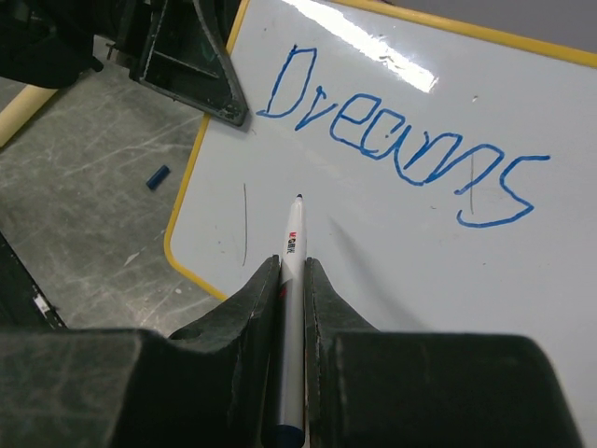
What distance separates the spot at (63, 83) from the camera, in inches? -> Close to 13 inches.
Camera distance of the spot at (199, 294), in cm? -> 48 centimetres from the camera.
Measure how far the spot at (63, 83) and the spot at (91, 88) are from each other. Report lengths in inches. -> 14 inches
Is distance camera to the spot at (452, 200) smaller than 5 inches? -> no
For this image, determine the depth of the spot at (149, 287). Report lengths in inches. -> Its depth is about 19 inches.
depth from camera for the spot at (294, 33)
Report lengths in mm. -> I'd say 234 millimetres.
